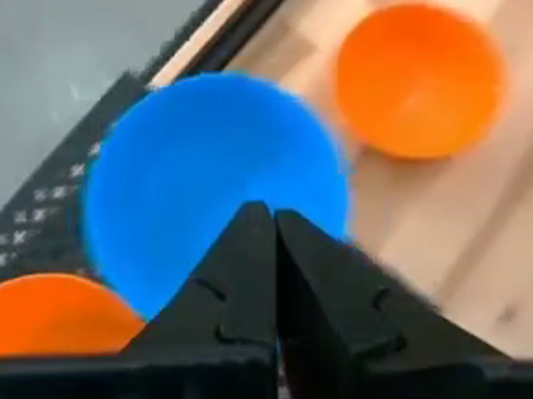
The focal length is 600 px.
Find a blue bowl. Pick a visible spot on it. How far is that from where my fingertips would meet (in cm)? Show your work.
Where the fingertips would meet: pixel (280, 233), depth ≈ 11.0 cm
Blue bowl: pixel (221, 143), depth ≈ 31.7 cm
Ahead = object depth - fingertip depth = 31.7 - 11.0 = 20.7 cm
Right of the fingertips ≈ -1.1 cm
Down from the fingertips ≈ -1.1 cm
Total distance = √(ahead² + right² + down²) = √(20.7² + (-1.1)² + (-1.1)²) = 20.8 cm
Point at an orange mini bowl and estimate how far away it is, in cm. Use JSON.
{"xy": [418, 69], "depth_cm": 46.7}
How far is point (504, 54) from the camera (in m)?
0.470
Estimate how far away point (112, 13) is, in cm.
151.1
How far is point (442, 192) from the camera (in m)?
0.442
